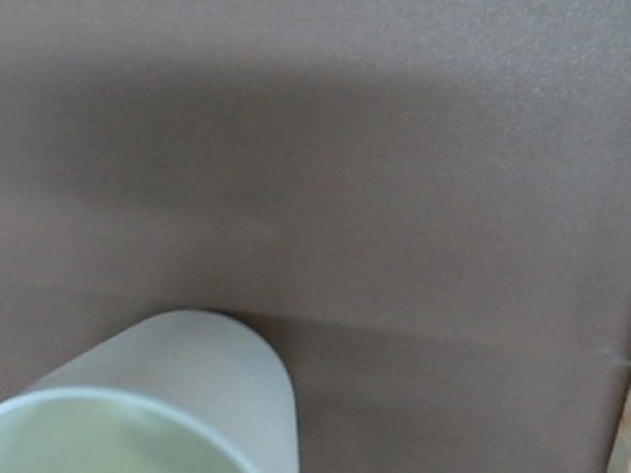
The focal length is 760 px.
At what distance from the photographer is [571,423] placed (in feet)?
0.665

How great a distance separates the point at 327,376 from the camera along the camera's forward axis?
0.206 meters

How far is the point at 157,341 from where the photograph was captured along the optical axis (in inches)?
6.81

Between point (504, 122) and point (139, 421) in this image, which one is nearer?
point (504, 122)

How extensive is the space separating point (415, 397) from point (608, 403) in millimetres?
51

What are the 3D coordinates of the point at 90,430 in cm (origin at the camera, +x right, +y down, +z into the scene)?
(-6.1, 5.3, 19.9)

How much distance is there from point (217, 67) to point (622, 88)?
0.097 meters

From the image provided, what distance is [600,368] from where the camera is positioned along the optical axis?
19.9 cm

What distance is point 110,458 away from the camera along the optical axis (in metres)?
0.198

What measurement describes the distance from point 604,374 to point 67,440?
0.142 m

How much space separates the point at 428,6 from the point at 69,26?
0.289 feet

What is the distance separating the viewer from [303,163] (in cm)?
19.5

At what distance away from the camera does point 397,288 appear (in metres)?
0.199

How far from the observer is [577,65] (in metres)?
0.186

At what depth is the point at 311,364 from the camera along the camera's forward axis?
0.206 meters

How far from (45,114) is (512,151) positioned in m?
0.119

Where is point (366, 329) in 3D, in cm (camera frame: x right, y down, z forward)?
(1.4, 2.5, 20.2)

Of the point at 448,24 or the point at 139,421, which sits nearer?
the point at 448,24

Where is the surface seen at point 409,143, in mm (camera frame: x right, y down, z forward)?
(23, -22, 192)

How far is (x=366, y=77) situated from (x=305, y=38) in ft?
0.057
